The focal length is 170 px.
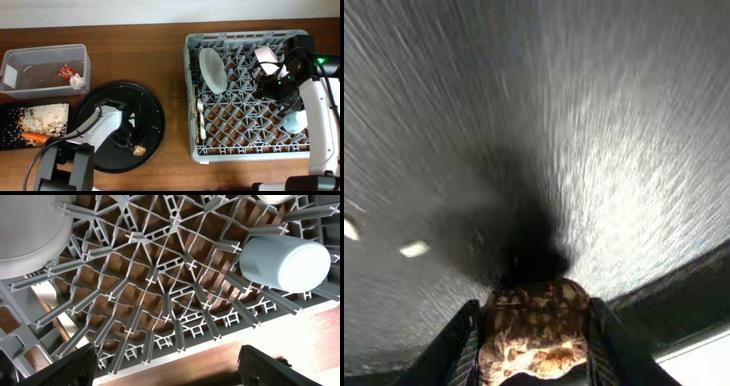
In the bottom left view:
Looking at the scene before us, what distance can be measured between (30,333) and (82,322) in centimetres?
7.8

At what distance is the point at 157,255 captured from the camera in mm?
279

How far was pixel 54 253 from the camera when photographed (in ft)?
0.68

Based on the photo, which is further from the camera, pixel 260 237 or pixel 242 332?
pixel 242 332

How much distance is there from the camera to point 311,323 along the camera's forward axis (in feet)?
1.07

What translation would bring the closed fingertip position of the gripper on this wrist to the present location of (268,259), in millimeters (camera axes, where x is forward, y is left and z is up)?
(107, -118, 71)

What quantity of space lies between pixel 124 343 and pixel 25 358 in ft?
0.45

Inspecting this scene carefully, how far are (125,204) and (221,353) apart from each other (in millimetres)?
319

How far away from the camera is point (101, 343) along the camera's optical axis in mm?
326

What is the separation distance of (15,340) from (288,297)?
0.44 metres

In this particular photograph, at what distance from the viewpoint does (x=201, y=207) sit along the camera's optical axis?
0.819 ft

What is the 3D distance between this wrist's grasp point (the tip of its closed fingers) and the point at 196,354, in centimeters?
27.7

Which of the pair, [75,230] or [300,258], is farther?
[75,230]

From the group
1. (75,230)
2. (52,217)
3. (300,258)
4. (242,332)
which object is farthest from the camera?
(242,332)

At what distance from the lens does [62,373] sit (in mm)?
64

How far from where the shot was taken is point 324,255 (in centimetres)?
18.0

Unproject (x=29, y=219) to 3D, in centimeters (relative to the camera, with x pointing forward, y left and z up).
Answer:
(18.6, 15.1, 7.7)

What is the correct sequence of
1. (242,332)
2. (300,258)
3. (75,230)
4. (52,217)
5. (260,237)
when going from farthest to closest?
1. (242,332)
2. (75,230)
3. (260,237)
4. (52,217)
5. (300,258)

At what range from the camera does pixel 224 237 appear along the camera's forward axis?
0.889 feet

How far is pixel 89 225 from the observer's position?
26.5 centimetres

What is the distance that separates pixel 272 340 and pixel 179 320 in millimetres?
193

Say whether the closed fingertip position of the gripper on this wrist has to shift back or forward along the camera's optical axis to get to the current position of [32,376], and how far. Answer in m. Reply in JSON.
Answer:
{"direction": "back", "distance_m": 0.036}

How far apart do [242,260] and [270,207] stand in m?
0.08

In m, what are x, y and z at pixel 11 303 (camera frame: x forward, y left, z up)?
(0.246, 0.226, -0.019)

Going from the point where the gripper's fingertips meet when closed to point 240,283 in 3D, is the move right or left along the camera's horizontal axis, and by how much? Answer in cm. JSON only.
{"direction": "right", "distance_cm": 9.4}

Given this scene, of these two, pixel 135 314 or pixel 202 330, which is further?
pixel 202 330

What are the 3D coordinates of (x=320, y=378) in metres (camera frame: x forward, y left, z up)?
(0.369, -0.326, -0.191)
